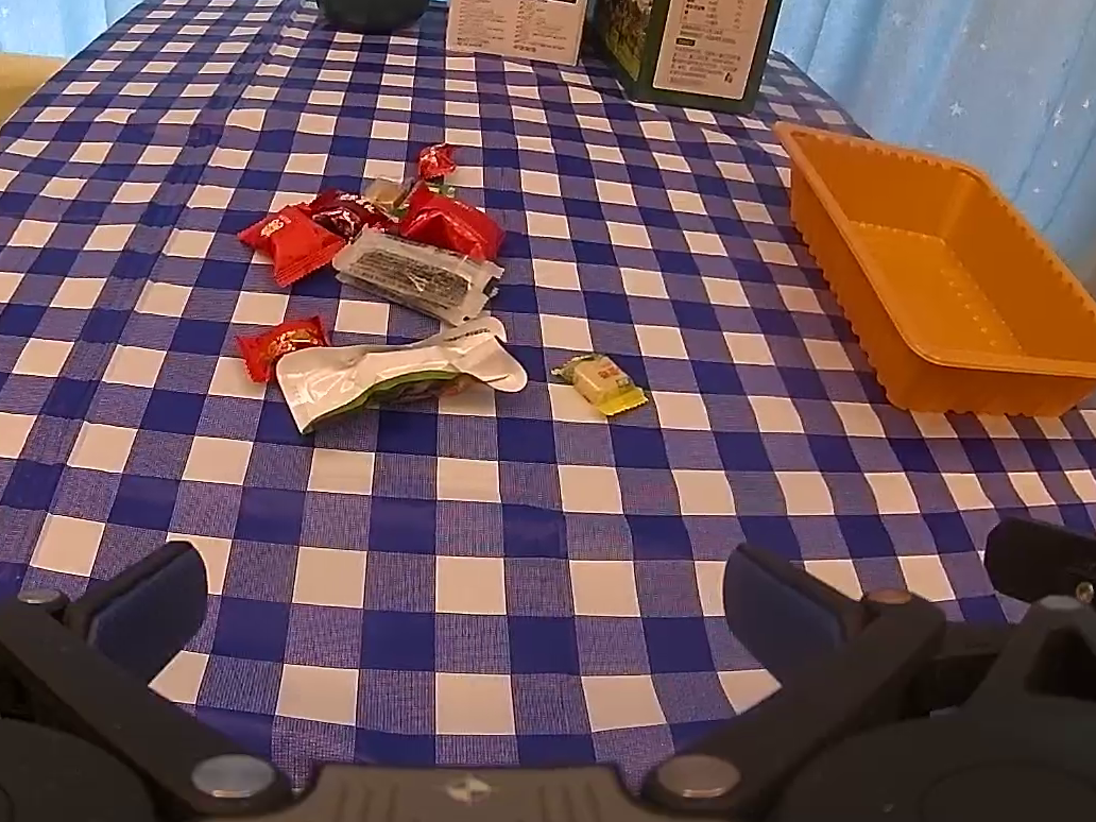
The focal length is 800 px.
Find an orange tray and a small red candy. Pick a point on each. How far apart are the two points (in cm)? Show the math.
Orange tray: pixel (962, 310), depth ≈ 50.7 cm
Small red candy: pixel (266, 348), depth ≈ 37.9 cm
Offset across the image ≈ 46.9 cm
Depth offset = 50.7 − 37.9 = 12.8 cm
Straight-line distance = √(offset across the image² + depth offset²) = √(46.9² + 12.8²) = 48.6 cm
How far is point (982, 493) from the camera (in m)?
0.370
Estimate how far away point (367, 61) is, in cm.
69.4
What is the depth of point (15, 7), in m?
1.145
